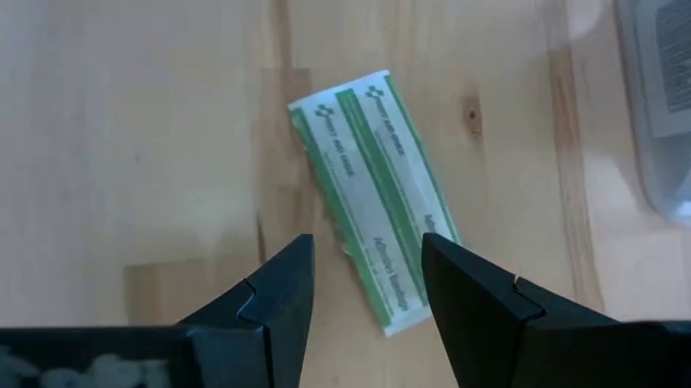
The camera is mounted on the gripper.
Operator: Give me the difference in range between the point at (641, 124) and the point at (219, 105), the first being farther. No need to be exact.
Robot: 1 inch
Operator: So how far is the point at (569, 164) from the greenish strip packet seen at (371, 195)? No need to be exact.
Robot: 3 inches
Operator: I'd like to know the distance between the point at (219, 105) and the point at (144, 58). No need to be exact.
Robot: 1 inch
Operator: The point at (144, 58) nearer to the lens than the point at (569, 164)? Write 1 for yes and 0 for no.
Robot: 1
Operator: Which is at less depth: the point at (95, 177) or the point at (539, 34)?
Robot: The point at (95, 177)
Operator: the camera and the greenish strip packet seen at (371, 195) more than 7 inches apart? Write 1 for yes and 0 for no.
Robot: 0
